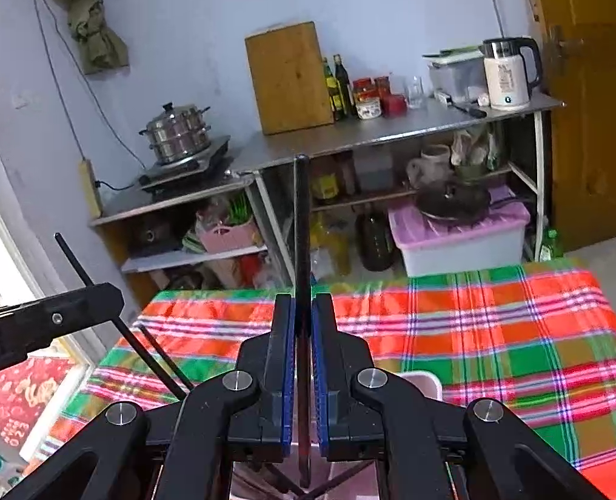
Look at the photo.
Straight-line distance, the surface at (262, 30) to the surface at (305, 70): 26.7 cm.
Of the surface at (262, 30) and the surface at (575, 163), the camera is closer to the surface at (575, 163).
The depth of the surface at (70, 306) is 14.4 cm.
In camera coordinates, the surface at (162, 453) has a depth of 6.7 cm.
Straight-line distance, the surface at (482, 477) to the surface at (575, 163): 158.6 cm.
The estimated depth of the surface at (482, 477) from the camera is 5.7 cm.
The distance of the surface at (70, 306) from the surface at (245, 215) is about 120.8 cm.
